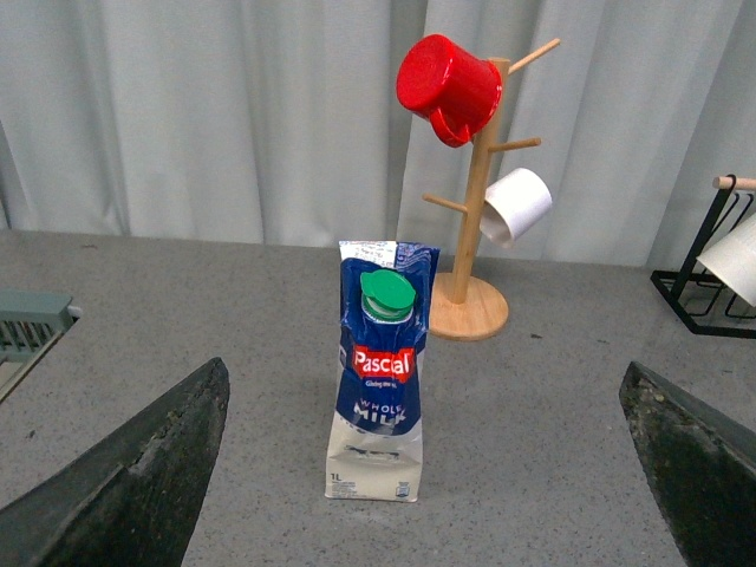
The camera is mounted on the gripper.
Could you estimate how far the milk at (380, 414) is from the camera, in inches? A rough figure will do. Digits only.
11

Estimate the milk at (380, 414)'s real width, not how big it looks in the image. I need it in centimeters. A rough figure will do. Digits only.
5

